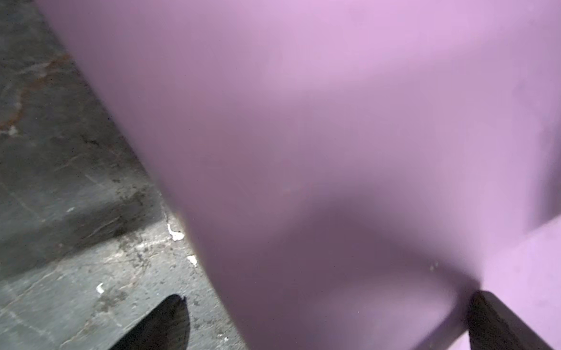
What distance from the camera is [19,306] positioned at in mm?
121

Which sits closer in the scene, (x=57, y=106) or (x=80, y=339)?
(x=57, y=106)

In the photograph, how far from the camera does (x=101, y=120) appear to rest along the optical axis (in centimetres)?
10.9

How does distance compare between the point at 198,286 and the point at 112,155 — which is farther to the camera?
the point at 198,286

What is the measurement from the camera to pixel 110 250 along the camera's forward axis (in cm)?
12.5

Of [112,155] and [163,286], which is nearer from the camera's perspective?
[112,155]

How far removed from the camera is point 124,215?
0.400 feet

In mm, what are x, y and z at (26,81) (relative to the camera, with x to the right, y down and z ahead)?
(-70, -25, 99)

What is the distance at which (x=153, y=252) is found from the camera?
0.131 metres

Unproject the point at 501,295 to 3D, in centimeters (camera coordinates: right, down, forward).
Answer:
(6.7, 3.4, 9.3)

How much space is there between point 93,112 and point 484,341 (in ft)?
0.422

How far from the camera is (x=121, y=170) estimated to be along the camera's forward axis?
0.116 meters

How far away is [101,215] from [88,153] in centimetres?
2.1

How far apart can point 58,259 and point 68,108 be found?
0.047m

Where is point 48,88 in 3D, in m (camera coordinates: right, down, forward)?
(-0.066, -0.024, 0.101)

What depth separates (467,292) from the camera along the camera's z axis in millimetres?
88

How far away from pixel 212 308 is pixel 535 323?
12.3 cm

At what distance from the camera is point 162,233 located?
0.129 metres

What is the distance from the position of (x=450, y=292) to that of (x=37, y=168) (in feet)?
0.408

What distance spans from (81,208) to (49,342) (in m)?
0.046

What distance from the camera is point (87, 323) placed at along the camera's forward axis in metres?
0.132
